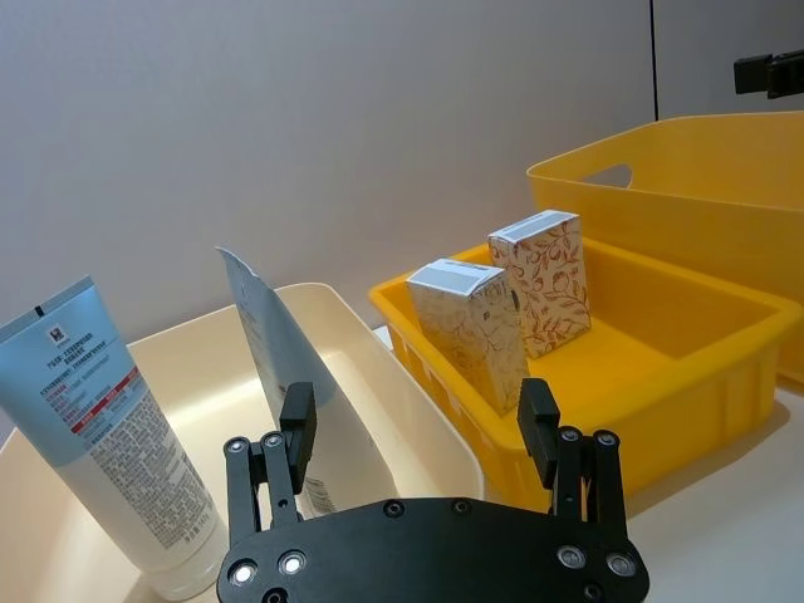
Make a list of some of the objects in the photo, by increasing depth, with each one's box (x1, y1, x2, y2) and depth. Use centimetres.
light blue tube: [219, 247, 397, 516], 22.6 cm
light blue tube: [0, 278, 147, 467], 22.8 cm
yellow plastic bin: [369, 239, 804, 510], 23.7 cm
small floral box: [407, 259, 528, 415], 30.0 cm
small floral box: [489, 210, 590, 358], 36.2 cm
cream plastic bin: [0, 284, 485, 603], 45.8 cm
yellow plastic bin: [528, 112, 804, 383], 49.1 cm

